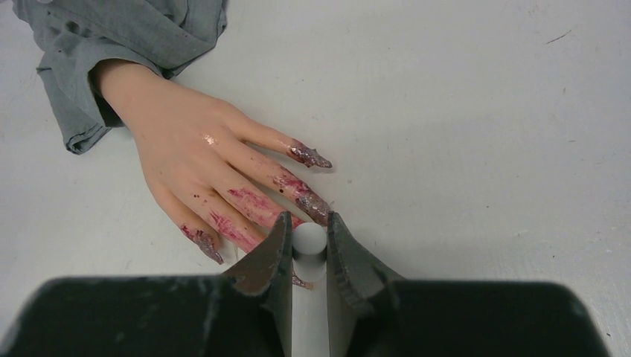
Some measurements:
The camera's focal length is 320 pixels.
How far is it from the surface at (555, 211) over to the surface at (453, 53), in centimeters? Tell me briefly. Going straight from the surface at (555, 211) to the surface at (453, 53) covers 11.3 centimeters.
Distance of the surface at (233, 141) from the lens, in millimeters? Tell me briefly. Relative to the camera, the surface at (233, 141) sits at a depth of 195 millimeters.
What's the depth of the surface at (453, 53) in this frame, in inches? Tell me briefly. Relative to the camera, the surface at (453, 53) sits at a depth of 8.1 inches.
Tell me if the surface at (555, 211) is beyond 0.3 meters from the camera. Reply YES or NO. NO
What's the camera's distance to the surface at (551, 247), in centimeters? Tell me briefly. From the viewpoint of this photo, the surface at (551, 247) is 14.9 centimeters away.
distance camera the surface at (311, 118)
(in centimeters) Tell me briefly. The distance from the camera to the surface at (311, 118) is 22.7 centimeters.
